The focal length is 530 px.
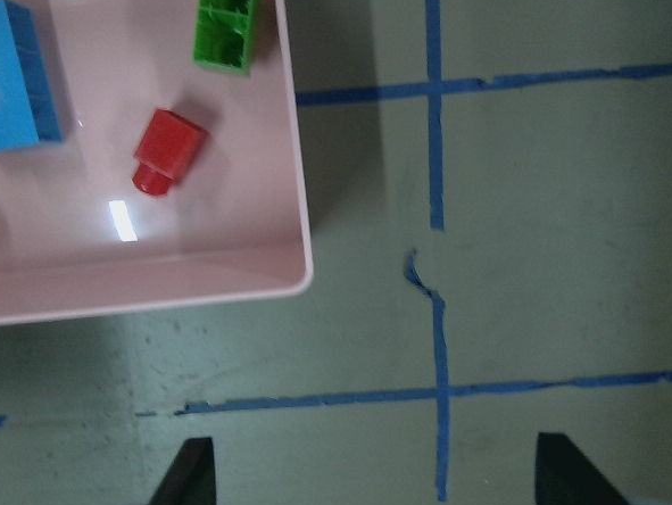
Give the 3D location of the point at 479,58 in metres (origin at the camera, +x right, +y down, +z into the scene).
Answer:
(0.101, -0.137, 0.375)

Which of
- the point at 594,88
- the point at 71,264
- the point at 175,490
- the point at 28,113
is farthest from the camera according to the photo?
the point at 71,264

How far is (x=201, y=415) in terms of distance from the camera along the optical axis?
0.43m

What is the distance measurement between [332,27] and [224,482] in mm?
371

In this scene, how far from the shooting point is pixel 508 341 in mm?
418

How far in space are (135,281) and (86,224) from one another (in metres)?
0.08

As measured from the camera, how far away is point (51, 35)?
37.0cm

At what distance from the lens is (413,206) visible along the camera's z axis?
1.300ft

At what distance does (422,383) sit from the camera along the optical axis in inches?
16.75

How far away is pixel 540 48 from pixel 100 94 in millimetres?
314

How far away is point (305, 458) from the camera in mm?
440

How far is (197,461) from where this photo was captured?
12.9 cm

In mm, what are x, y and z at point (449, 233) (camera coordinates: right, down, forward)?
(86, -14, 400)

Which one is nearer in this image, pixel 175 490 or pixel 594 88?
pixel 175 490

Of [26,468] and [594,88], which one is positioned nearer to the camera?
[594,88]

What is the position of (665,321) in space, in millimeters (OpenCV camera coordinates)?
(258, 54, 413)

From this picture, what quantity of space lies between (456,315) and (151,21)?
310mm

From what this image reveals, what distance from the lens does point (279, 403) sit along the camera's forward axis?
0.43 m

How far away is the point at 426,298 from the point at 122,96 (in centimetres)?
27.0

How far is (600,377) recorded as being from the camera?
424mm

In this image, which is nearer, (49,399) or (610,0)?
(610,0)

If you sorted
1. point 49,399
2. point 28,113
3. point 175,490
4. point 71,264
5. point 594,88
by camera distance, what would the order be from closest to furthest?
1. point 175,490
2. point 28,113
3. point 594,88
4. point 71,264
5. point 49,399

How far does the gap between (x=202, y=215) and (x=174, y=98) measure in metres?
0.09
